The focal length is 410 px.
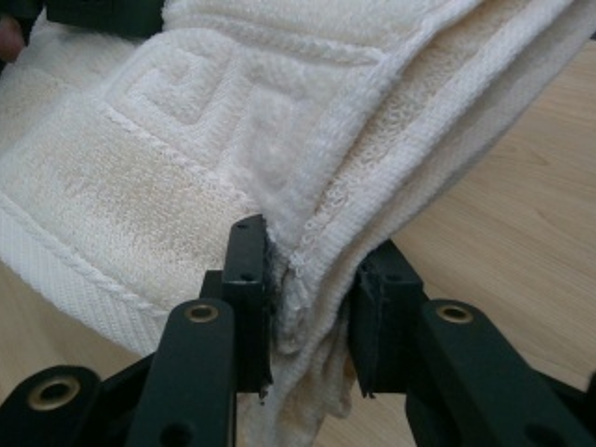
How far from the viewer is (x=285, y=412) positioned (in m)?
0.09

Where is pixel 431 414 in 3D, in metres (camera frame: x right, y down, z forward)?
(0.022, 0.032, 0.068)

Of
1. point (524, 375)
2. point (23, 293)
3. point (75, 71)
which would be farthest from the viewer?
point (23, 293)

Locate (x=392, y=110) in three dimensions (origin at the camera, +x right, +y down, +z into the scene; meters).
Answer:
(0.018, -0.021, 0.078)

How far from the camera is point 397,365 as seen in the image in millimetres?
76

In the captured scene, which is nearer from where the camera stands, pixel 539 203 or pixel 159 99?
pixel 159 99

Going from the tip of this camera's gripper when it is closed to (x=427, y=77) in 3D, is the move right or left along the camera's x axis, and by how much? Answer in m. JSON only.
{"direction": "right", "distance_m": 0.024}

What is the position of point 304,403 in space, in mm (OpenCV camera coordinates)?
(1, 42, 94)

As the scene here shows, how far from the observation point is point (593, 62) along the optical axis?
0.41m

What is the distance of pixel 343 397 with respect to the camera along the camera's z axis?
0.10 m

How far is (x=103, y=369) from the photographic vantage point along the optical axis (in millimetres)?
266

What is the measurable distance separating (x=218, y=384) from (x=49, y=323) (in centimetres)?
30.7

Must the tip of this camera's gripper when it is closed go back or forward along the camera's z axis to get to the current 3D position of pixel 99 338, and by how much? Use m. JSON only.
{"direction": "forward", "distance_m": 0.168}

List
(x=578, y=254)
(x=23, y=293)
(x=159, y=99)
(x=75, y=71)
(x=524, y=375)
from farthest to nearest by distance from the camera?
(x=23, y=293) → (x=578, y=254) → (x=75, y=71) → (x=159, y=99) → (x=524, y=375)

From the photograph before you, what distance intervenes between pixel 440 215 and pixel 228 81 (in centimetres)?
25.0

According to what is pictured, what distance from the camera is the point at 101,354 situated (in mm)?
273

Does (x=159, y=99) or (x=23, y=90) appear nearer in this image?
(x=159, y=99)

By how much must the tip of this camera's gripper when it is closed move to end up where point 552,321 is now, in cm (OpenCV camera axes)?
(15.1, 5.2, 14.1)

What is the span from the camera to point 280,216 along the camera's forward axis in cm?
8.5

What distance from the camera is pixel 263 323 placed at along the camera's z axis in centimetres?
7.6

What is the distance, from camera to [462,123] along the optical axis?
81 millimetres

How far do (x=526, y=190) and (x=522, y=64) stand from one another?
266mm

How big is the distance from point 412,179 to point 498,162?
0.30 metres

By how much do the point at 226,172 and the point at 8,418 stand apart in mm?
62

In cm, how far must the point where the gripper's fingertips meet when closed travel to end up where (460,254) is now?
21.0

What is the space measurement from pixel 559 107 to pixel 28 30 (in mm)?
402
